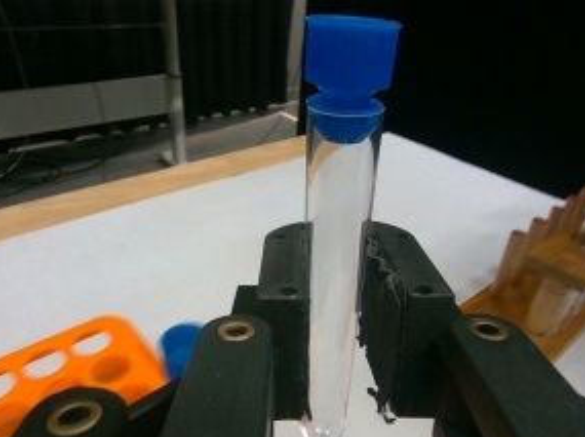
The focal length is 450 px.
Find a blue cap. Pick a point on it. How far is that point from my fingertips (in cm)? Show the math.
Where the fingertips would meet: at (331, 276), depth ≈ 11.4 cm
Blue cap: at (179, 337), depth ≈ 13.7 cm
Forward = object depth - fingertip depth = 13.7 - 11.4 = 2.3 cm
Right of the fingertips ≈ -4.5 cm
Down from the fingertips ≈ 2.0 cm
Straight-line distance = √(forward² + right² + down²) = √(2.3² + (-4.5)² + 2.0²) = 5.4 cm
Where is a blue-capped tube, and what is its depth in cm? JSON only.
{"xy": [349, 42], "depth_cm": 6.1}
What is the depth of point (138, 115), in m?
1.777
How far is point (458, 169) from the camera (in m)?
0.576
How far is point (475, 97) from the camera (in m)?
1.052
